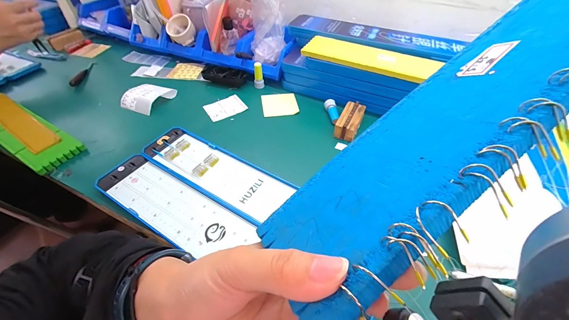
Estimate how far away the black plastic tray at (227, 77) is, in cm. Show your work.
Edge pixels: (201, 72), (247, 80)
Real size ≈ 11.8 cm
Size in pixels = √((247 - 201)² + (80 - 72)²) = 47 px
Focal length ≈ 250 px
Distance = focal length · real size / size in pixels = 250 · 11.8 / 47 = 62.8 cm
